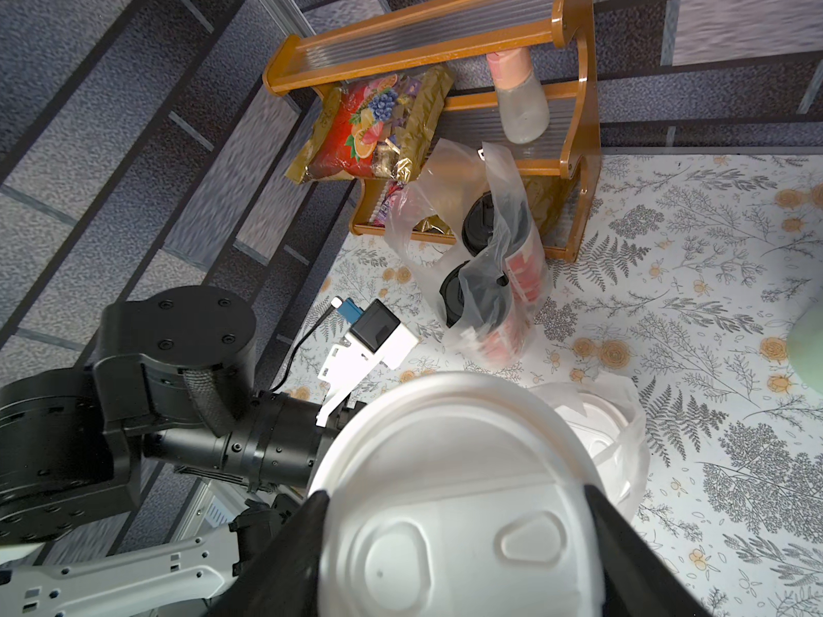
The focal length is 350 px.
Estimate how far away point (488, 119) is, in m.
0.53
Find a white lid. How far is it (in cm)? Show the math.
Location: (436, 534)
Edge pixels: (329, 494), (583, 494)
Size in the image = 583 - 329 = 254 px
Real size: about 6.4 cm
Depth = focal length * real size / size in the image = 350 * 6.4 / 254 = 8.8 cm
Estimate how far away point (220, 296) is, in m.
0.21
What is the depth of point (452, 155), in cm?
40.0
